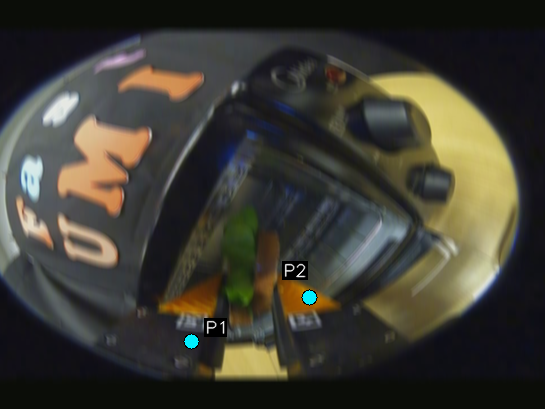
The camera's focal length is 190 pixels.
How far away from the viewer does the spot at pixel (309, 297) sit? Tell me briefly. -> Close to 10.0 cm.
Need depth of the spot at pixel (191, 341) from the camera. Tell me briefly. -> It's roughly 4.8 cm from the lens.
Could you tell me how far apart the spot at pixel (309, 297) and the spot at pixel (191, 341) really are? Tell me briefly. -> They're about 7.5 cm apart.
